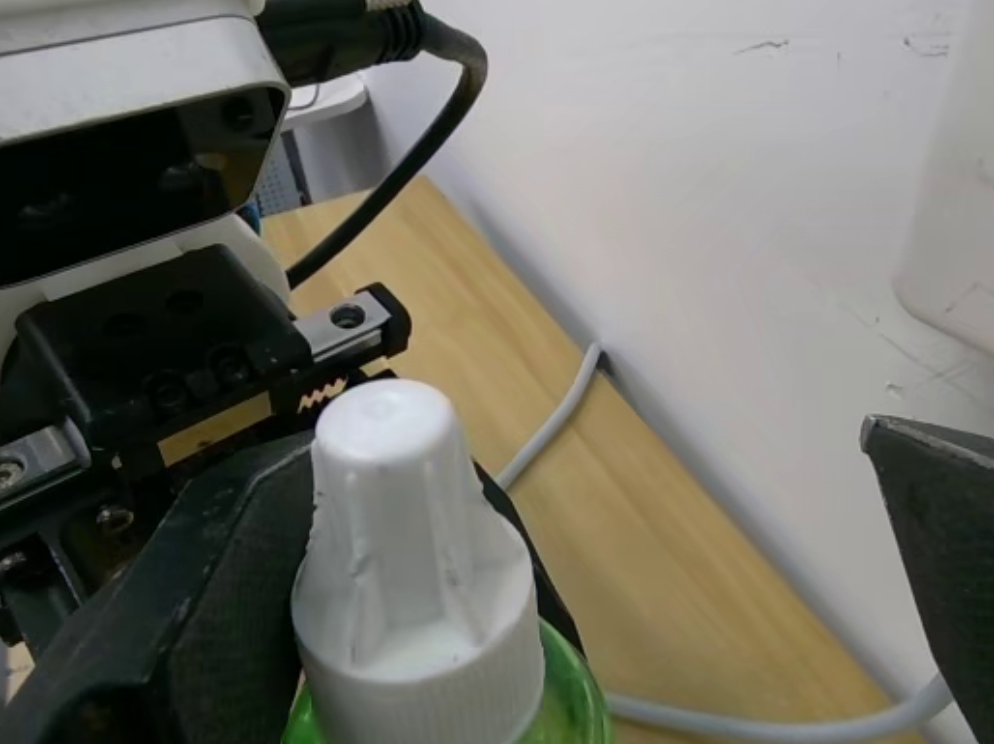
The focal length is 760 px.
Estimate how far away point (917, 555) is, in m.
0.091
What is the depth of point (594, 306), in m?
0.452
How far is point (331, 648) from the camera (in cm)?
7.7
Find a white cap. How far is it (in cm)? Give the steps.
Location: (416, 625)
Endpoints: (292, 598), (530, 568)
Apparent span = √((530 - 292)² + (598 - 568)²) = 240 px
Real span ≈ 2.6 cm
Distance = focal length × real span / apparent span = 760 × 2.6 / 240 = 8.2 cm
